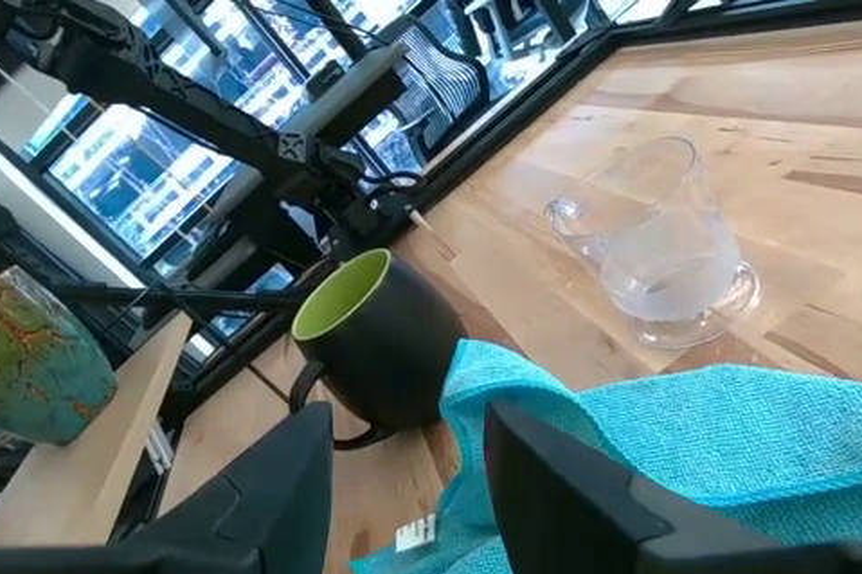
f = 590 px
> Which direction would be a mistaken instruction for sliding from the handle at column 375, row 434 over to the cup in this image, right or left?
right
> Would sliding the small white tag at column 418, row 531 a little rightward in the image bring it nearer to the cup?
no
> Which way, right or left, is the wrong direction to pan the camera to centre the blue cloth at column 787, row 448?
left
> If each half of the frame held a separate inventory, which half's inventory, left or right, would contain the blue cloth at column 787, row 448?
right
